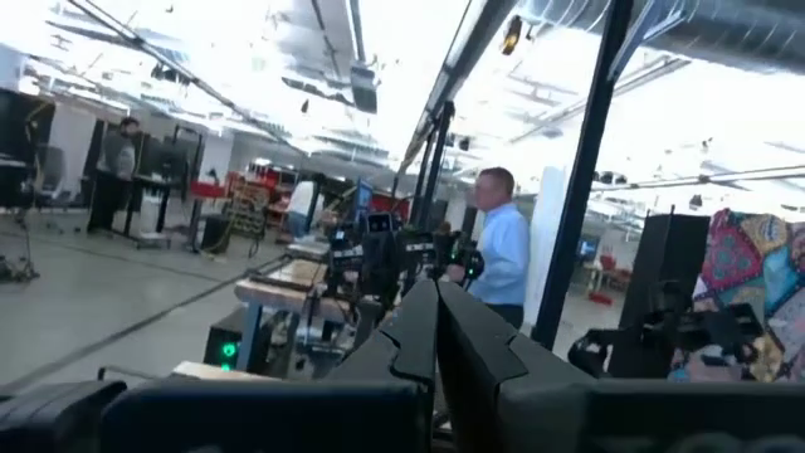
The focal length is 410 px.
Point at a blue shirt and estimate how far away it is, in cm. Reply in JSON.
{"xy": [498, 287], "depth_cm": 213.9}
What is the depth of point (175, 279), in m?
4.374
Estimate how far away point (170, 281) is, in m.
4.340
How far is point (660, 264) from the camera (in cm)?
289.5
